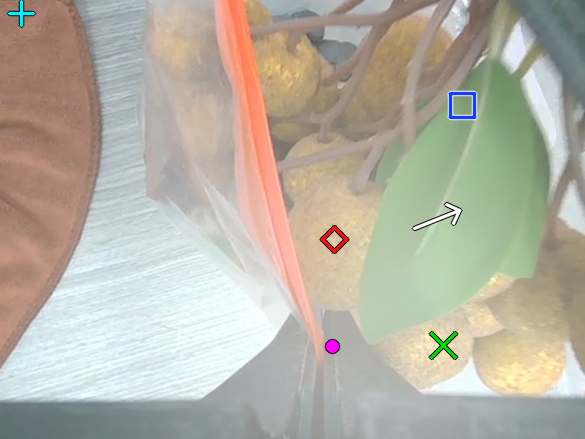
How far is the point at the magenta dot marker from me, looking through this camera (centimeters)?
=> 10.6
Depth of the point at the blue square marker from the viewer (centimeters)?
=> 9.3
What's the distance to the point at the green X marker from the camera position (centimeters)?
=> 11.4
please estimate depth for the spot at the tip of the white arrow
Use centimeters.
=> 9.2
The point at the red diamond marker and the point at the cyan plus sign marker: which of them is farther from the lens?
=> point at the cyan plus sign marker
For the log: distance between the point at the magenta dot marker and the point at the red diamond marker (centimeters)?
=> 2.3
